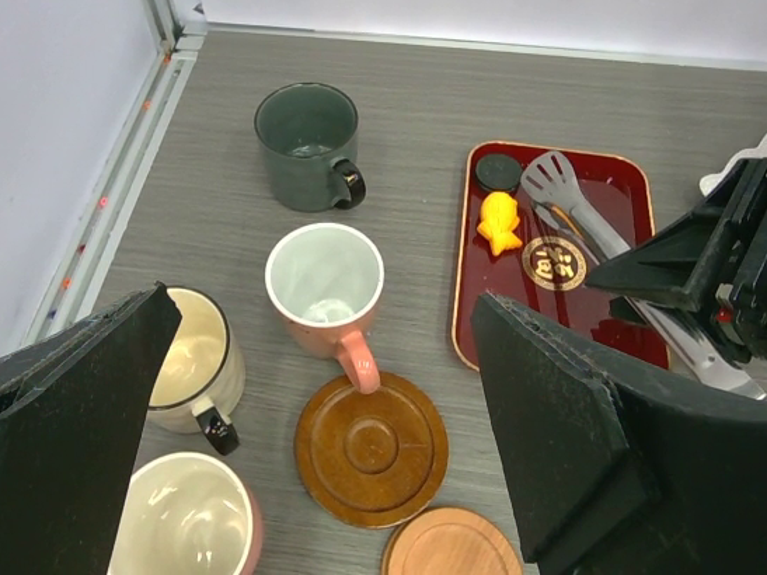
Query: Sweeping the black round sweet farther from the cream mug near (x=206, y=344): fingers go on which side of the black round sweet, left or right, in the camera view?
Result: Left
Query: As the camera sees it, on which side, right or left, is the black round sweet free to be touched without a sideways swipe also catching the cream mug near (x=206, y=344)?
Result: Right
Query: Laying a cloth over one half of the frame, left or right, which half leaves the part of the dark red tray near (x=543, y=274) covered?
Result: Right
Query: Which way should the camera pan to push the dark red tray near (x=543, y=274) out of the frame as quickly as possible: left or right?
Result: Left
